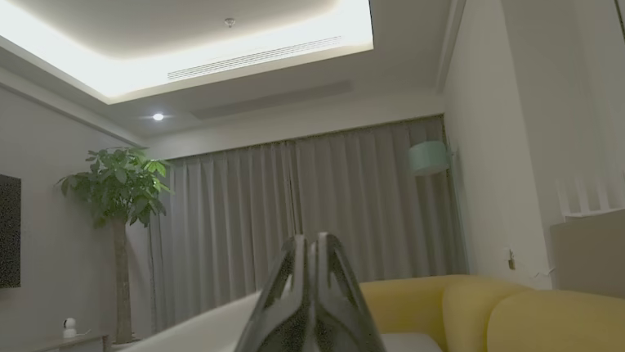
> Estimate how far from the lens the surface at (198, 271) is.
~12.4 ft
> What's the depth to the surface at (468, 152)?
~9.2 ft
> Depth reading at the surface at (596, 49)?
~5.1 ft
> In this picture, how far from the camera is the surface at (542, 128)?
~5.3 ft
> Work out how far the surface at (596, 49) is from the surface at (123, 236).
~10.8 ft
